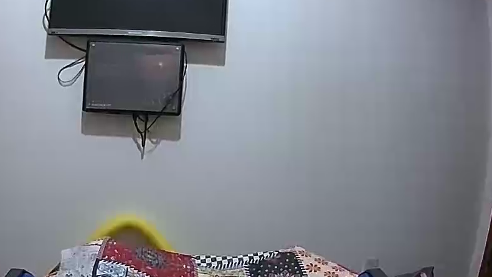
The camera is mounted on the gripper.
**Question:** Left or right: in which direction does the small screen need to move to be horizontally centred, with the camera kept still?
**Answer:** right

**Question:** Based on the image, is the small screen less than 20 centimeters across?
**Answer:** No.

